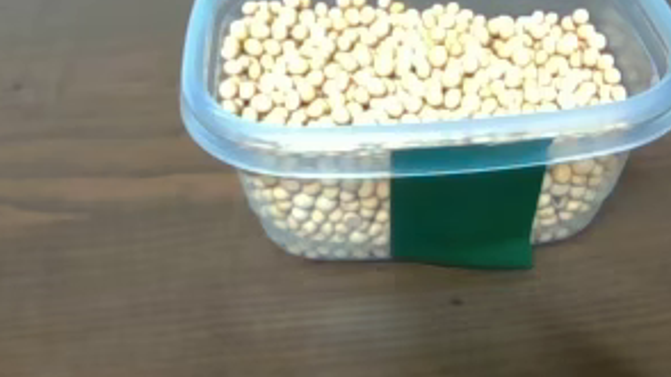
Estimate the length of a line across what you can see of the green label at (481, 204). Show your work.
Actual span ≈ 4.6 cm
Endpoints: (391, 204), (537, 204)
Span in the image = 537 - 391 = 146 px
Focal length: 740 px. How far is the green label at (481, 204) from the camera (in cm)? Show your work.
Distance from the camera = focal length * actual span / span in the image = 740 * 4.6 / 146 = 23.3 cm
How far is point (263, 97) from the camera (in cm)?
24.3
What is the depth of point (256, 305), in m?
0.26
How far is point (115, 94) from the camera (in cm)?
34.6
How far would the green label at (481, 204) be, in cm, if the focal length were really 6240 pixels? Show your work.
Distance from the camera = focal length * actual span / span in the image = 6240 * 4.6 / 146 = 196.6 cm
